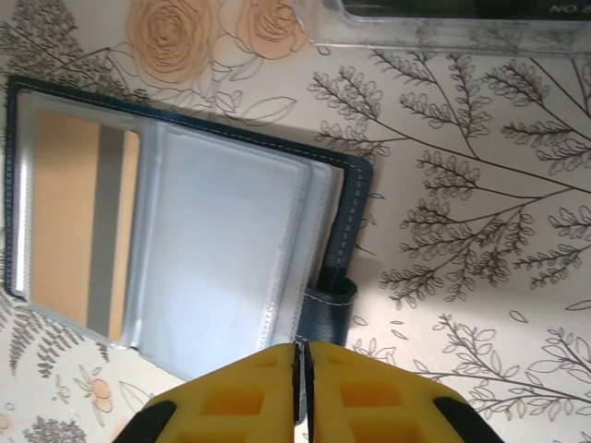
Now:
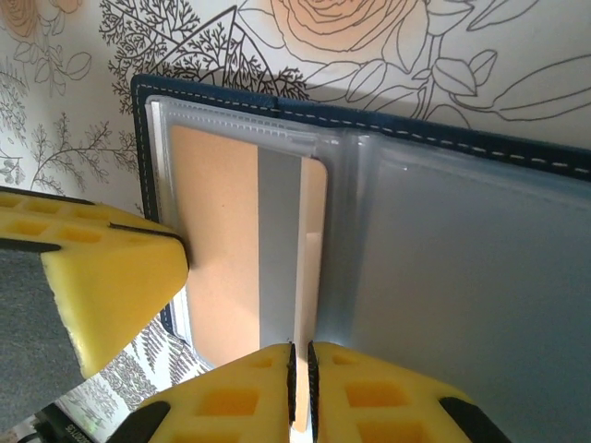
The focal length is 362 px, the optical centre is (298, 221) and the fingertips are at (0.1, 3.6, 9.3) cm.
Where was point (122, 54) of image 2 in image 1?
[14, 64]
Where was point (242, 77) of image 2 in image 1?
[109, 90]
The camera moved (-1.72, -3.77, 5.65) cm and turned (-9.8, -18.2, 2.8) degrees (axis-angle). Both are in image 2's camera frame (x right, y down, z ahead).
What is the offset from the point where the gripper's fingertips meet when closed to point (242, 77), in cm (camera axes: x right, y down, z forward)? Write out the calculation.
Same point in image 1: (109, 90)
Lens distortion: small
Without the rotation = (109, 90) rotated by (9.8, 18.2, -2.8) degrees = (223, 40)
Parallax in y = 40 - 77 = -37 px
Pixels from centre = 40 - 221 = -181 px
Depth = (focal length × move down - pixels from centre × move ahead) / parallax = (362 × (-3.77) - (-181) × 5.65) / (-37) = (-1364.74 - (-1022.65)) / (-37) = -342.09 / (-37) = 9.2 cm
Right of the camera = (x - centre x) × depth / focal length = (242 - 298) × 9.2 / 362 = -1.4 cm
Down from the camera = (y - centre y) × depth / focal length = (77 - 221) × 9.2 / 362 = -3.7 cm
From the fingertips = (right, down, depth) - fingertips = (-1.4, -3.7, 9.2) - (0.1, 3.6, 9.3) = (-1.5, -7.3, -0.1) cm
Between the fingers? no
